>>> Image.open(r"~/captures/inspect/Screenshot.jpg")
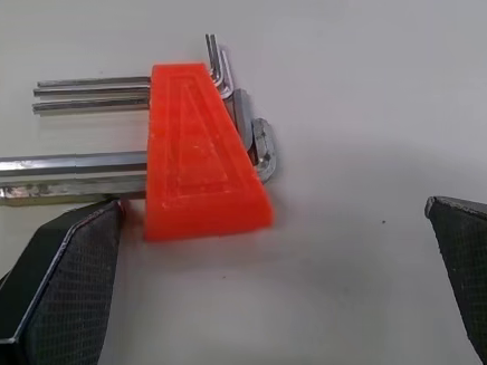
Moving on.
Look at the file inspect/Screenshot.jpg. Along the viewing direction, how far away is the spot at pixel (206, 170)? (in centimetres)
Depth: 10.3 cm.
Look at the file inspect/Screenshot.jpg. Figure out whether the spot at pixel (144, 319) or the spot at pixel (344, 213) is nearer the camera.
The spot at pixel (144, 319) is the nearer one.
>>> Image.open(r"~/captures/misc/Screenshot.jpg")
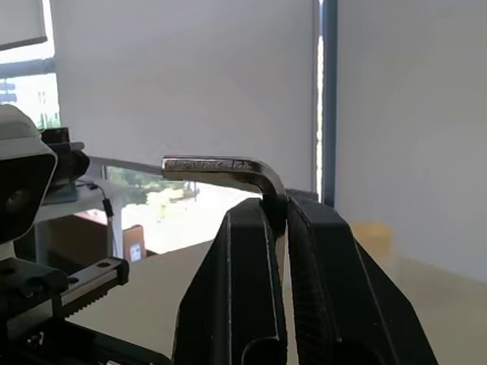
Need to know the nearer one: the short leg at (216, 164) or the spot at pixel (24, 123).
It's the short leg at (216, 164).
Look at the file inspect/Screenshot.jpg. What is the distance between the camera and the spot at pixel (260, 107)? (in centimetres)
Approximately 13.1 cm.
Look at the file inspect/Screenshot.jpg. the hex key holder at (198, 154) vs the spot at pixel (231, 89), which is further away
The more distant is the spot at pixel (231, 89).
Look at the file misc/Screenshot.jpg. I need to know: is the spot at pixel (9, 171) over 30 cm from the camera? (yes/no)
No.
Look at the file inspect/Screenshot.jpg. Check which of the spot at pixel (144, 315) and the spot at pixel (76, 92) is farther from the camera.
The spot at pixel (76, 92), it's more distant.
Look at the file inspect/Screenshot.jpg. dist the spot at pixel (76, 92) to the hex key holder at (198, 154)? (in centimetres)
Roughly 4.3 cm.
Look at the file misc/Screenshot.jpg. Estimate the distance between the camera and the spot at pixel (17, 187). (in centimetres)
It's roughly 14.0 cm from the lens.
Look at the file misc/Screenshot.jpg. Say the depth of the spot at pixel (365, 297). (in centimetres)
I'd say 6.6 cm.
